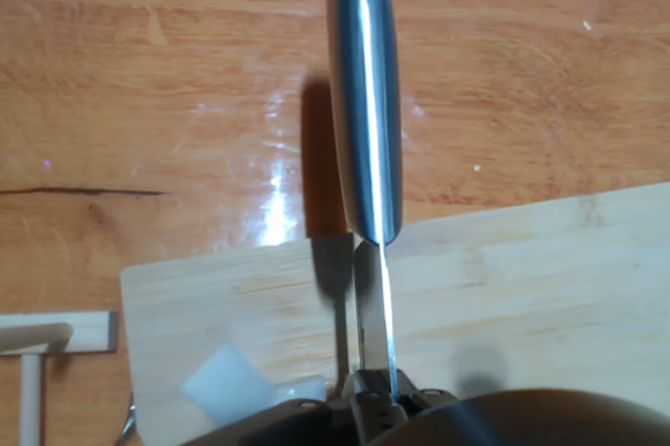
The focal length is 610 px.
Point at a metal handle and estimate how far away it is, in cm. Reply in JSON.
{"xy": [366, 89], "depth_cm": 18.1}
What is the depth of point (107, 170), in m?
0.325
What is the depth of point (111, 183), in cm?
32.4
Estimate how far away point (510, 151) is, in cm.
33.0
